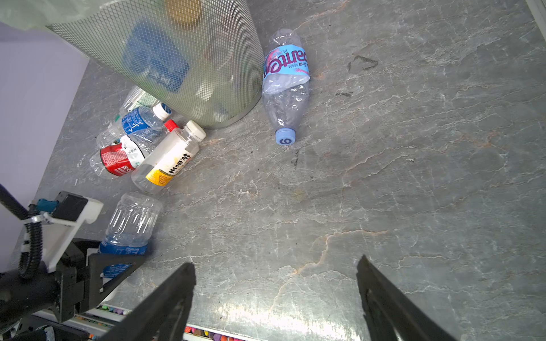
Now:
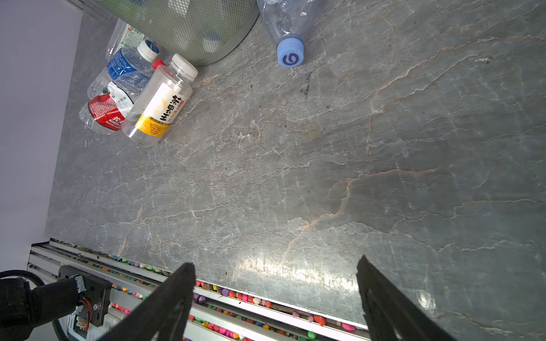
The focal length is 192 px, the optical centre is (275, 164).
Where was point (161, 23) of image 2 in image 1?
[186, 103]
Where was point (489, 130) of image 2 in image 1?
[417, 206]
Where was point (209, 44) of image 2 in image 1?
[219, 116]
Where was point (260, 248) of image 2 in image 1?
[254, 292]
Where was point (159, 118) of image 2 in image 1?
[167, 171]
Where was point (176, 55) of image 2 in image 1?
[190, 122]
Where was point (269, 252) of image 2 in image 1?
[261, 296]
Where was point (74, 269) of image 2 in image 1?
[41, 319]
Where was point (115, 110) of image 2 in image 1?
[125, 160]
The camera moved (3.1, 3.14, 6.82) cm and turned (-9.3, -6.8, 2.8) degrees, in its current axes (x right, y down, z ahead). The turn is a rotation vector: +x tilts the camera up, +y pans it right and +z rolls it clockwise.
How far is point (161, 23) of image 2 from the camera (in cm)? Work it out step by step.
Same point in image 1: (186, 103)
Lens distortion: small, but non-square pixels can throw off triangulation
Depth ≈ 25.1 cm
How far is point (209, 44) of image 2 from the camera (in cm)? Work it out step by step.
Same point in image 1: (219, 116)
Lens distortion: small, but non-square pixels can throw off triangulation
Depth ≈ 28.9 cm
